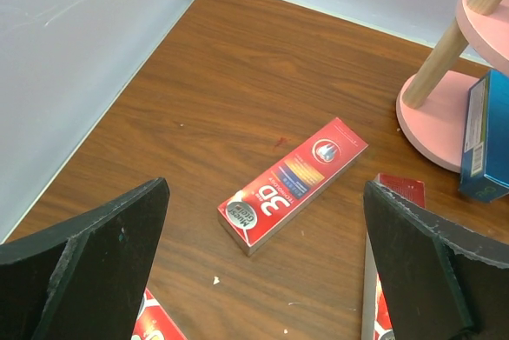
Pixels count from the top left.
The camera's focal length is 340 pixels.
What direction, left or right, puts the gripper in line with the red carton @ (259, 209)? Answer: Should be left.
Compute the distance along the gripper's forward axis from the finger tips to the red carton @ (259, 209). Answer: About 103 mm.
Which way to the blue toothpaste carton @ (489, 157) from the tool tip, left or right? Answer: Right, that's it.
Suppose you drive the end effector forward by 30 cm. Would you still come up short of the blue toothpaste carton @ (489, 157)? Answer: no
